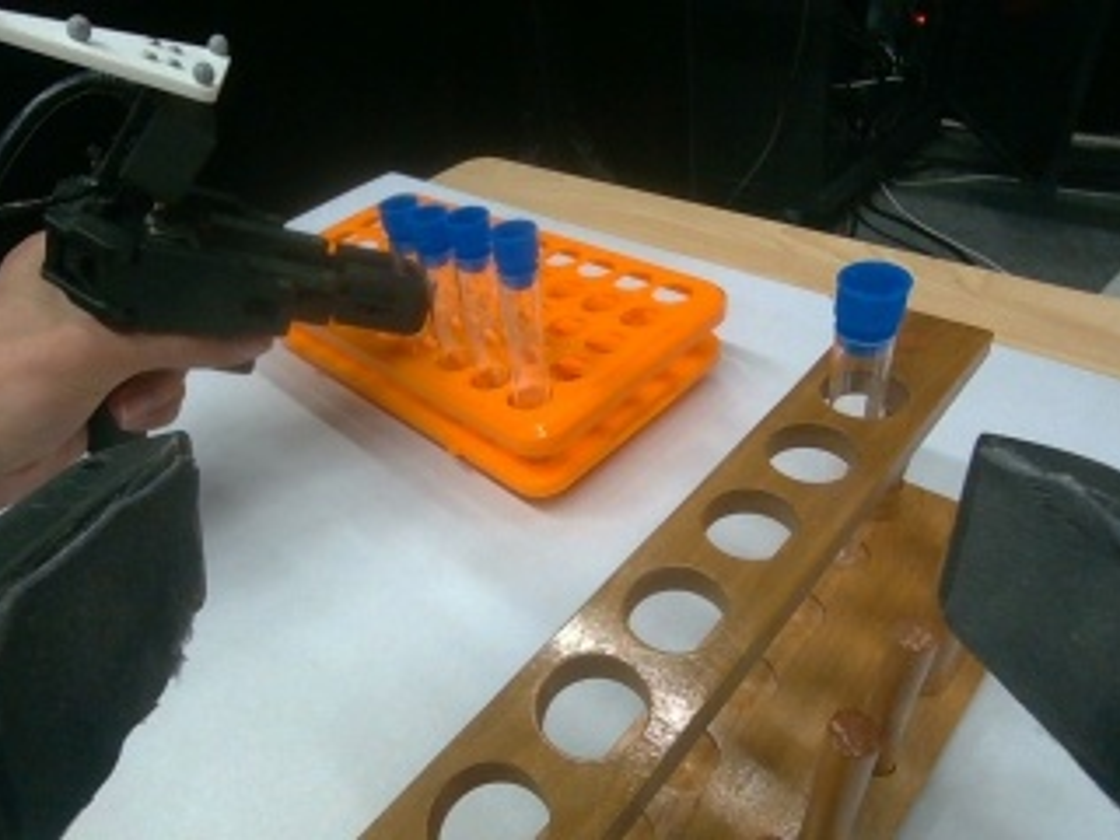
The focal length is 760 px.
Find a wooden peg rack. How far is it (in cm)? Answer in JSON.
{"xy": [785, 740], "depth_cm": 20.9}
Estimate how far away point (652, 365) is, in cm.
31.0
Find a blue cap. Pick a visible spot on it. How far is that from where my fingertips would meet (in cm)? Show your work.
Where the fingertips would meet: at (552, 463), depth ≈ 11.2 cm
Blue cap: at (873, 281), depth ≈ 18.1 cm
Ahead = object depth - fingertip depth = 18.1 - 11.2 = 6.9 cm
Right of the fingertips ≈ 8.2 cm
Down from the fingertips ≈ -3.9 cm
Straight-line distance = √(ahead² + right² + down²) = √(6.9² + 8.2² + (-3.9)²) = 11.4 cm
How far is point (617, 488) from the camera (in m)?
0.316
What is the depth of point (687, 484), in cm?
31.1
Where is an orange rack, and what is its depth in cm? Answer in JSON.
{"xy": [635, 313], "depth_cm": 33.2}
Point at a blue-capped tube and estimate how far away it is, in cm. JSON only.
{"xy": [516, 236], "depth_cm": 24.7}
